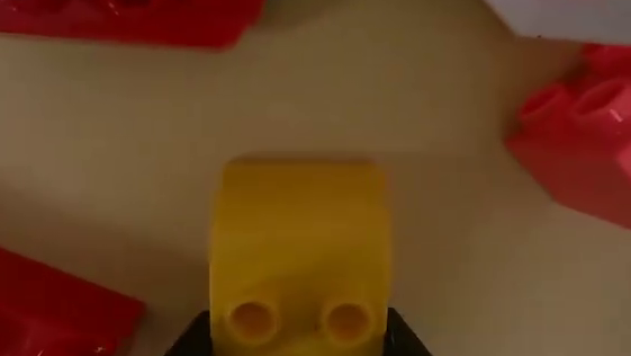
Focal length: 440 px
### distance from camera to the yellow curved block at pixel [300, 265]? Reply in plain English.
The yellow curved block at pixel [300, 265] sits about 7.9 centimetres away.

### distance from camera to the red block at pixel [20, 338]? Reply in plain English.
The red block at pixel [20, 338] sits about 8.3 centimetres away.

### The red block at pixel [20, 338] - right of the hand or not?
Nope.

### what sideways move puts the gripper in line with the yellow curved block at pixel [300, 265]? Reply in plain English.
From here, 0.2 centimetres right.

